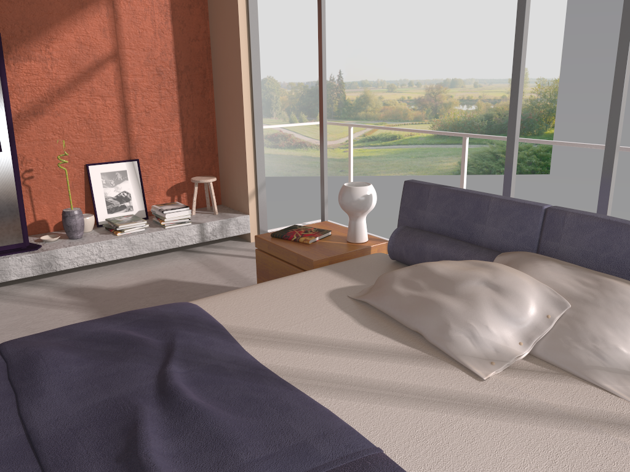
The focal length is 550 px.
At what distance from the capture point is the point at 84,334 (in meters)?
2.04

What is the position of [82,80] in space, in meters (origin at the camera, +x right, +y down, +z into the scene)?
(-1.95, -1.31, 4.58)

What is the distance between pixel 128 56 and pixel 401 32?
1747 cm

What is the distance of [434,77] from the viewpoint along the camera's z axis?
20.8m

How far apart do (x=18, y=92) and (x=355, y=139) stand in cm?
1795

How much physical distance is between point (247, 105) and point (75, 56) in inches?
57.2

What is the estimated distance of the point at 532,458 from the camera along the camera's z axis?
54.1 inches

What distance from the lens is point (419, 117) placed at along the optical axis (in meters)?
21.2

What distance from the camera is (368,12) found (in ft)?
66.6

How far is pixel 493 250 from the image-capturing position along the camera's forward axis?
2436 millimetres

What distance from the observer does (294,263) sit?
3.07 m

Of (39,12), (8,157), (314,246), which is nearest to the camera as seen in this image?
(314,246)

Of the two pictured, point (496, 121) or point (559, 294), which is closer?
point (559, 294)

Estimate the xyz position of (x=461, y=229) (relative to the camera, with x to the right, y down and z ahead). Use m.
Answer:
(0.71, -0.03, 2.66)

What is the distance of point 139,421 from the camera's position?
1453mm

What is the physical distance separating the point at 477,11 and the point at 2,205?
64.8 ft

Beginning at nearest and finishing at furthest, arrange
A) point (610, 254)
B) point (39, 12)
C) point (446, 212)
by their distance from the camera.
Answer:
point (610, 254)
point (446, 212)
point (39, 12)

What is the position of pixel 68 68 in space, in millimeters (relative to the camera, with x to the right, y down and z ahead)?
(-2031, -1382, 4498)

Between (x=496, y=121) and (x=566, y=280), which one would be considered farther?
(x=496, y=121)

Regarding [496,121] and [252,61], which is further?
[496,121]

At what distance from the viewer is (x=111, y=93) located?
4736mm

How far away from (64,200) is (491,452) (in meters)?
4.30

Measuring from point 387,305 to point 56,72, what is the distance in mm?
3679
